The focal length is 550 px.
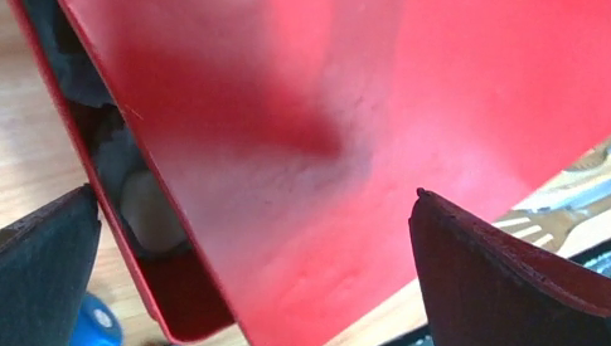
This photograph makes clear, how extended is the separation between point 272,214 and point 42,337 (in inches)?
2.46

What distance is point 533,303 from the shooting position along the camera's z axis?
0.089 metres

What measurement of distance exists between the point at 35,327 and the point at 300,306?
0.085 metres

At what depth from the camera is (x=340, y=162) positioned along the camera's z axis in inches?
5.93

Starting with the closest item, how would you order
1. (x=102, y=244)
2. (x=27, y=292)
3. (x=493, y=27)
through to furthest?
1. (x=27, y=292)
2. (x=493, y=27)
3. (x=102, y=244)

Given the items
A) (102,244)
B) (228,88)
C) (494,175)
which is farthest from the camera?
(102,244)

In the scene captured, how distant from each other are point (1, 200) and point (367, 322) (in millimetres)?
246

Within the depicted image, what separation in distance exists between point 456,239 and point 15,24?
139mm

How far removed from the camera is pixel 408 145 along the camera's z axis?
163 millimetres

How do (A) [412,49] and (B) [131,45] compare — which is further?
(A) [412,49]

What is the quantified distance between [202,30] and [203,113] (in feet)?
0.062

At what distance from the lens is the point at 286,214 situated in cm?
14.9

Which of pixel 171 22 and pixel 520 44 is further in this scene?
pixel 520 44

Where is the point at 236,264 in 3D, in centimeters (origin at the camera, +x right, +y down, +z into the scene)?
(-1.9, 2.4, 14.7)

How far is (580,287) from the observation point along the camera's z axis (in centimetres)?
8.8

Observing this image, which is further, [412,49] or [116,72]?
[412,49]

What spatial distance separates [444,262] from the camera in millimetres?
127

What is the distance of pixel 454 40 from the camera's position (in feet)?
0.505

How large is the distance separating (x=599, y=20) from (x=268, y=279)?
14.4cm

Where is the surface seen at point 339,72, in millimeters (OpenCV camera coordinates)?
(8, -25, 135)

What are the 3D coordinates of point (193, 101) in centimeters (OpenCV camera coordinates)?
(-2.5, -1.6, 11.7)

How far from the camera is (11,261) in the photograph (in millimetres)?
92

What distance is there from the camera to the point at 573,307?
79 millimetres
